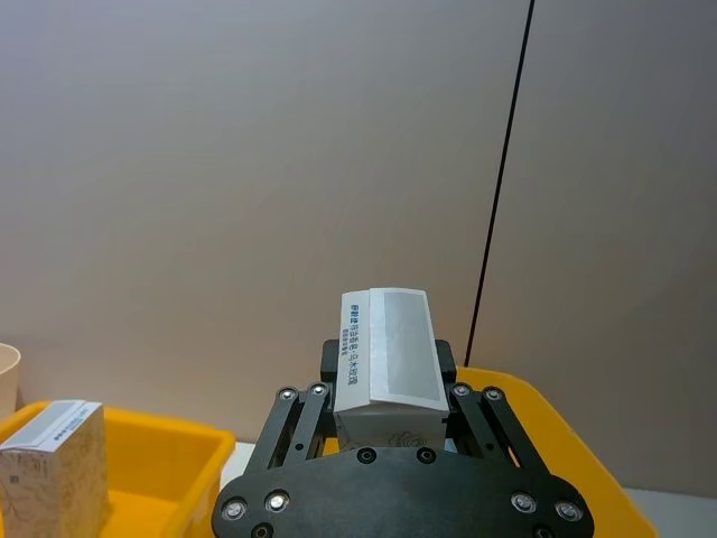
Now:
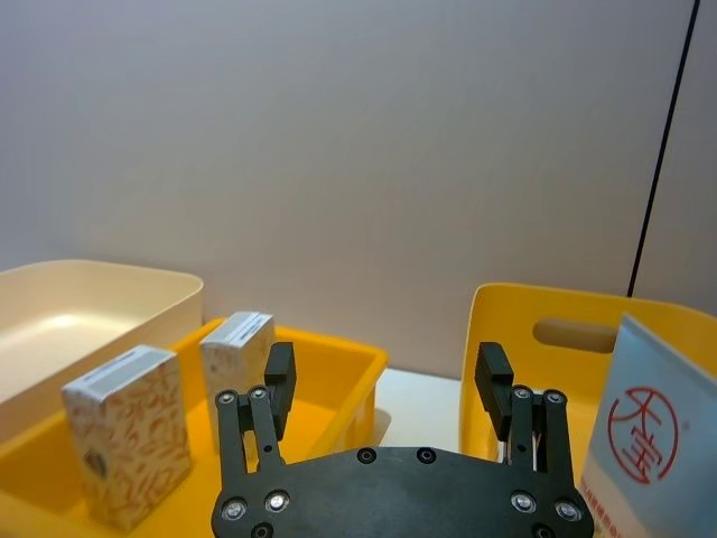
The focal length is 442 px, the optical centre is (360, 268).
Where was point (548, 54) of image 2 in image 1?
[396, 146]
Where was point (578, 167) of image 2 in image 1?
[422, 248]
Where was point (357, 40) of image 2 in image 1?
[216, 110]
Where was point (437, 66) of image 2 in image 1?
[295, 144]
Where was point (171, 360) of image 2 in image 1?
out of view
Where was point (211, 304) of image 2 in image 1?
[32, 377]
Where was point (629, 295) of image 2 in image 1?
[466, 365]
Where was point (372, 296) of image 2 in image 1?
[225, 367]
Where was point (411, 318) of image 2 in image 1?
[266, 389]
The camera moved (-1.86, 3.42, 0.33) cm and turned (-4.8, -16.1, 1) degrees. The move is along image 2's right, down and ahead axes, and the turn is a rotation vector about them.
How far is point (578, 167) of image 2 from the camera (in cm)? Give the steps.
In image 1: (422, 248)
Lens distortion: small
With the camera's turn undone = (422, 248) rotated by (4.8, 16.1, -1) degrees = (558, 205)
Parallax in y = 205 - 167 = 38 px
Pixels from centre = 205 - 268 = -63 px
Depth = (focal length * move down - pixels from centre * move ahead) / parallax = (442 * 3.42 - (-63) * 0.33) / 38 = (1511.64 - (-20.79)) / 38 = 1532.43 / 38 = 40.3 cm
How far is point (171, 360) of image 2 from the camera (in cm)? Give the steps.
In image 1: out of view, so can't triangulate
Estimated depth ≈ 29.7 cm
